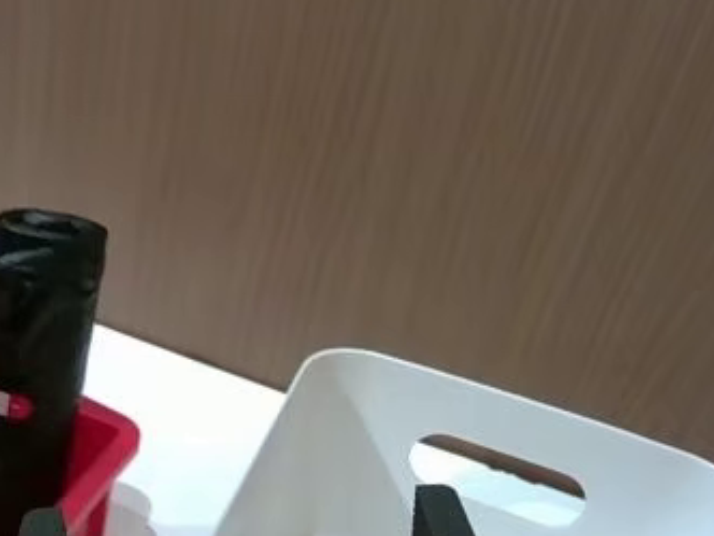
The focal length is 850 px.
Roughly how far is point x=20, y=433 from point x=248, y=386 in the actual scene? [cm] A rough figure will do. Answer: 23
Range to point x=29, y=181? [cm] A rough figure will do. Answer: 54
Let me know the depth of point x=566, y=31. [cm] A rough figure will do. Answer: 43
